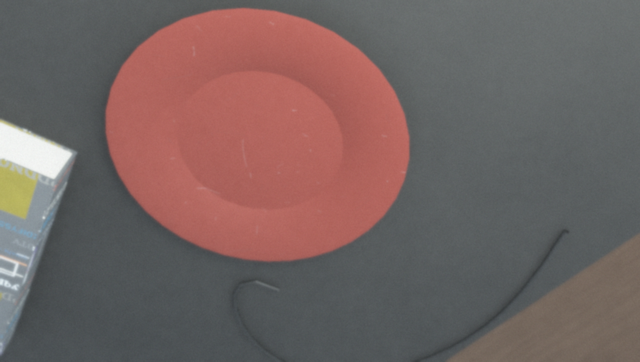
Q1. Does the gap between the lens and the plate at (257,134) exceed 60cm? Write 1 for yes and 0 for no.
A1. 0

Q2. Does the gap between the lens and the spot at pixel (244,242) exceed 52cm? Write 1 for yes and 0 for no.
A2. 0

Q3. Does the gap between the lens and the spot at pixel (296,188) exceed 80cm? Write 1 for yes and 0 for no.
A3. 0

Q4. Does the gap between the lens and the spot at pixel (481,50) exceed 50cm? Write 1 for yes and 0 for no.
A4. 0

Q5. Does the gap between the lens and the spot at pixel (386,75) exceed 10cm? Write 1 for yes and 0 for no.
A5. 1

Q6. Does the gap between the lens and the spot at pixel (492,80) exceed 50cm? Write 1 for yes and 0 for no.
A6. 0

